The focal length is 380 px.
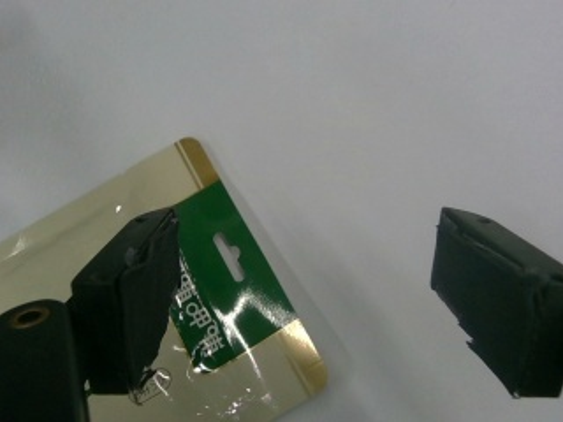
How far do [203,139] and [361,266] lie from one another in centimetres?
9.9

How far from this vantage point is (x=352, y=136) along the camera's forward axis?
0.189 meters

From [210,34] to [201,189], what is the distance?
0.316 ft

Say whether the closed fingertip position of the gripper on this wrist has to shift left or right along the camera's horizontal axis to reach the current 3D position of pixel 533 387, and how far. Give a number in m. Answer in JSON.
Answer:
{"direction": "right", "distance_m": 0.040}

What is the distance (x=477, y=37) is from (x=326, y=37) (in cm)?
7.9

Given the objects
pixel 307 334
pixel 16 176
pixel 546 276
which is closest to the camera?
pixel 546 276

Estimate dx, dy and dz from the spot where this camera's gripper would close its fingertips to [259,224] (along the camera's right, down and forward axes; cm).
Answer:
(-1.7, 0.0, 6.6)

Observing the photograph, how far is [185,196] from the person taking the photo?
0.178 meters

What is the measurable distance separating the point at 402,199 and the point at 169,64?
0.143 meters

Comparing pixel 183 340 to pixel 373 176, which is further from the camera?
pixel 373 176

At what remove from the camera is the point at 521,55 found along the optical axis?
0.196 m

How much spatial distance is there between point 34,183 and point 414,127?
0.194 metres

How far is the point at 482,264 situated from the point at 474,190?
0.110 metres

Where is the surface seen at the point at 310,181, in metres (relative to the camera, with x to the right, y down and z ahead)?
(0.014, -0.014, 0.183)

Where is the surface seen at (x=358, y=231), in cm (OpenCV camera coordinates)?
(3.5, 0.9, 17.5)

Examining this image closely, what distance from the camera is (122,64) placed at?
21.2 centimetres

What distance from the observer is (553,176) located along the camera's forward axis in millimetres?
176

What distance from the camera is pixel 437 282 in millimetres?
96

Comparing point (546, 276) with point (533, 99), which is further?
point (533, 99)

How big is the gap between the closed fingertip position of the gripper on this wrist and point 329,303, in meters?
0.065

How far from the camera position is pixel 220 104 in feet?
0.654

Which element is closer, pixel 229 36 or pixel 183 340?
pixel 183 340

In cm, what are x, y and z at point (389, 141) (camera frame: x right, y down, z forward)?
(5.2, -3.4, 18.7)

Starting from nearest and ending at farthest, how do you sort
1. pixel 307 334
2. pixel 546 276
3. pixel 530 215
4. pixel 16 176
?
pixel 546 276, pixel 307 334, pixel 530 215, pixel 16 176

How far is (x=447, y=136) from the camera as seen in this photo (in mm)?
185

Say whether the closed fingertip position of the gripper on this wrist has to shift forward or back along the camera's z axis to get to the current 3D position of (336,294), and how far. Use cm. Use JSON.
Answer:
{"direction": "forward", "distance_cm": 5.5}

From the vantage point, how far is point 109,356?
6.8 cm
